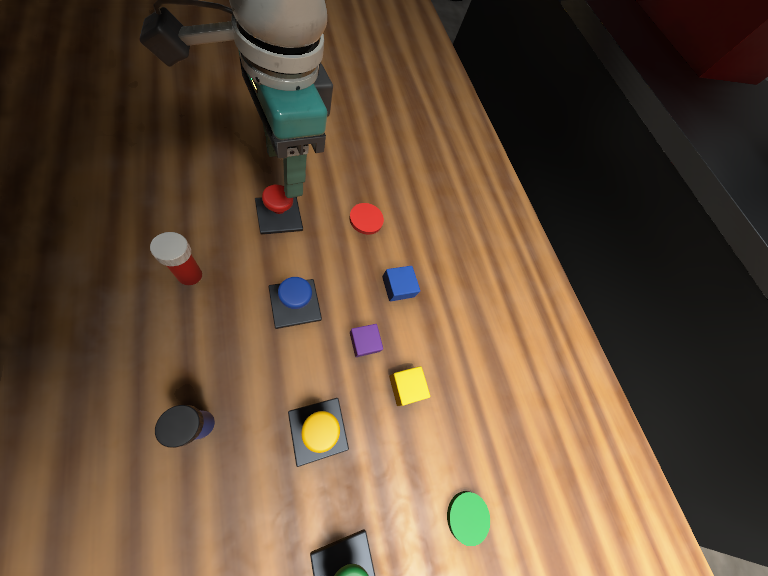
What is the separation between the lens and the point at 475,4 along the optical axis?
1.379 m

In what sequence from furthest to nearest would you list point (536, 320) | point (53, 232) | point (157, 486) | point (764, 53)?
1. point (764, 53)
2. point (536, 320)
3. point (53, 232)
4. point (157, 486)

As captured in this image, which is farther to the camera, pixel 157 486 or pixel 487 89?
pixel 487 89

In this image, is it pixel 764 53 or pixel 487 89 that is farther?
pixel 487 89

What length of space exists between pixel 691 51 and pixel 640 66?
178 mm

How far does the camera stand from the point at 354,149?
547 millimetres

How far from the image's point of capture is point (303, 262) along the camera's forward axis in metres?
0.440

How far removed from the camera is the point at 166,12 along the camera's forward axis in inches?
8.89

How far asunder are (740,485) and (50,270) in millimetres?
1447

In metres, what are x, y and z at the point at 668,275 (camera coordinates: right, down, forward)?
(0.787, -0.035, 0.860)

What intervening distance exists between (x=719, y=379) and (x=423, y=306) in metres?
0.885

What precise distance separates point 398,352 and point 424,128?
451mm

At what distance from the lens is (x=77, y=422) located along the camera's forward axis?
31.1 cm

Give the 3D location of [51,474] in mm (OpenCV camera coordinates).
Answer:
(-313, 175, 292)

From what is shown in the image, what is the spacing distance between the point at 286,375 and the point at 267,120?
0.276 metres

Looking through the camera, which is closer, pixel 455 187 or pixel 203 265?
pixel 203 265

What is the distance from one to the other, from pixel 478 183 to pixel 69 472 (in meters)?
0.680

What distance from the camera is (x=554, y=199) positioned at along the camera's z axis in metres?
1.156

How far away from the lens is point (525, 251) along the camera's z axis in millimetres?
560

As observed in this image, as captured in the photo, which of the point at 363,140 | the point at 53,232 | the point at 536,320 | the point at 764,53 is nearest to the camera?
the point at 53,232

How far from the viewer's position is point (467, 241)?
53.4 cm

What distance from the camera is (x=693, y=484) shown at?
2.884 ft

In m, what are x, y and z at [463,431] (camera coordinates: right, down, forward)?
(0.104, 0.188, 0.408)
